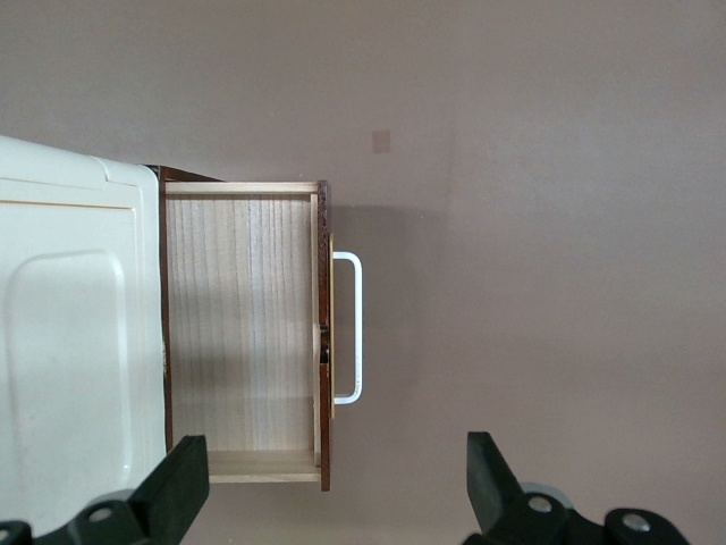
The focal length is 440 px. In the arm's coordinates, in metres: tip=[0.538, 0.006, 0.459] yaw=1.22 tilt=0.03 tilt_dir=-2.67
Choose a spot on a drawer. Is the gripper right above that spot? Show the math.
Drawer: pixel (245, 330)
Spot straight below the gripper: (363, 269)
Error right in the picture ≈ -0.127 m
Error up in the picture ≈ -0.049 m
Picture right, in the arm's axes = (cos(yaw), sin(yaw)) = (cos(1.22), sin(1.22)) = (0.344, 0.939)
Picture up, in the arm's axes = (-sin(yaw), cos(yaw)) = (-0.939, 0.344)
Move = error right · picture right + error up · picture up = -0.127 · (0.344, 0.939) + (-0.049) · (-0.939, 0.344) = (0.002, -0.136) m
Goal = tip + move = (0.538, 0.006) + (0.002, -0.136) = (0.540, -0.130) m
Length of the move = √(0.002² + (-0.136)²) = 0.136 m
Lined up (within 0.02 m)? 0.136 ≥ 0.02, so no
